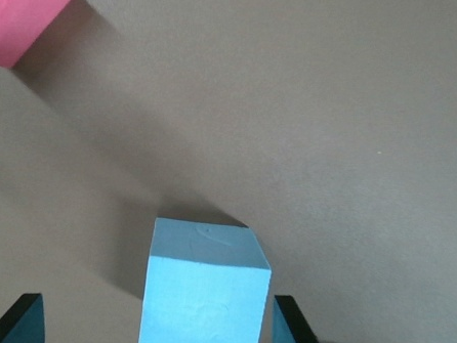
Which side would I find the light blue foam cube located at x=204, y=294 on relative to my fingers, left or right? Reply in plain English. To line up with the light blue foam cube located at x=204, y=294, the gripper must shift right.
